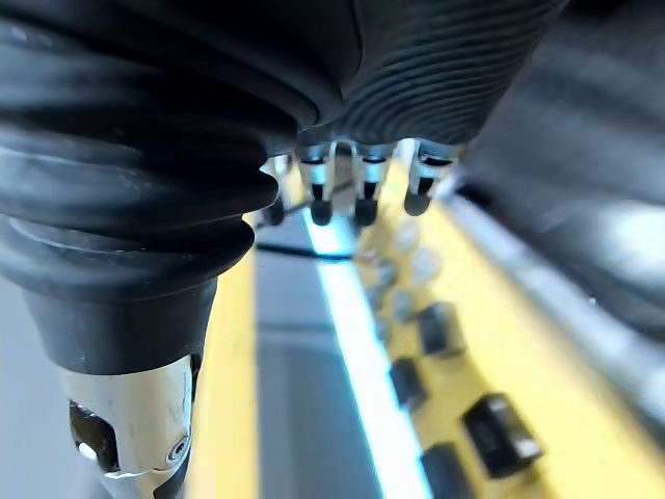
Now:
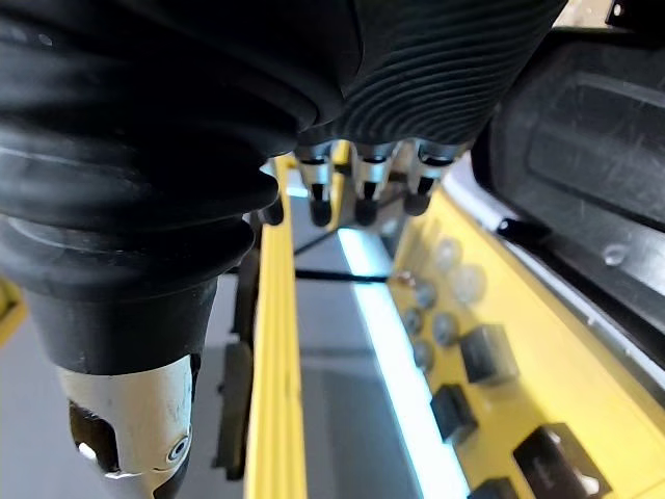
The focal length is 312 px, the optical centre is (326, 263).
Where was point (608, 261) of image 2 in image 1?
[555, 223]
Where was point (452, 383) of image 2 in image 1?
[408, 355]
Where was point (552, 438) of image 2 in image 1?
[494, 406]
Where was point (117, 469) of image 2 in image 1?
on the gripper
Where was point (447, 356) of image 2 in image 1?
[405, 330]
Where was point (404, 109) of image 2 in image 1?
on the gripper
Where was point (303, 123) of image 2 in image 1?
on the gripper
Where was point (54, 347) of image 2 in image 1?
on the gripper
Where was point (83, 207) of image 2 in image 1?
on the gripper
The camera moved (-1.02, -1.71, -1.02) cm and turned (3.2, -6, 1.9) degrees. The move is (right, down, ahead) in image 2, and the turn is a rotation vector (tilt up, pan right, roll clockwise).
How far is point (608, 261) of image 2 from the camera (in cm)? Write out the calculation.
Match in image 1: (555, 223)
Lens distortion: small
Without the rotation = (555, 223) rotated by (-3.2, 6, -1.9) degrees = (607, 229)
Shift in y = 229 - 261 = -32 px
Pixels from centre = 229 - 263 = -34 px
Depth = (focal length × move down - pixels from centre × move ahead) / shift = (312 × (-1.71) - (-34) × (-1.02)) / (-32) = (-533.52 - 34.68) / (-32) = -568.2 / (-32) = 17.8 cm
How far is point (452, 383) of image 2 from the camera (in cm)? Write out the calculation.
Match in image 1: (408, 355)
Lens distortion: small
Without the rotation = (408, 355) rotated by (-3.2, 6, -1.9) degrees = (449, 374)
Shift in y = 374 - 383 = -9 px, too small to triangulate
Estimated depth ≈ 73.9 cm
